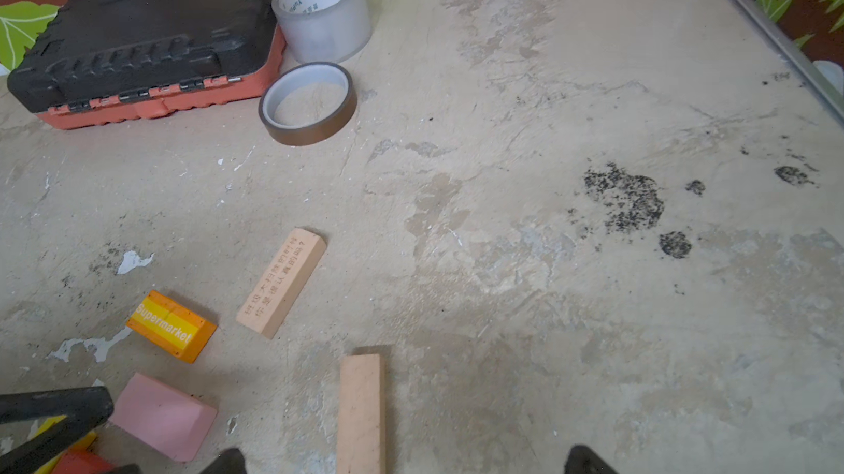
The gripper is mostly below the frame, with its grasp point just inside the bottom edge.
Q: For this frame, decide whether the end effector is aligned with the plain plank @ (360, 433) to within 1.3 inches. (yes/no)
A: No
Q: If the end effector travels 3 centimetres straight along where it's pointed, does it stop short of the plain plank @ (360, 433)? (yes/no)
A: Yes
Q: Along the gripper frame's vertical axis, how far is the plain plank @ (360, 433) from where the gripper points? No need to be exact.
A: It's 0.07 metres down in the gripper's frame.
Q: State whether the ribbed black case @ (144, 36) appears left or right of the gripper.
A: My answer: left.
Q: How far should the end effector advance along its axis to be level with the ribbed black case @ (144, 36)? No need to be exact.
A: Looks like 0.34 metres.
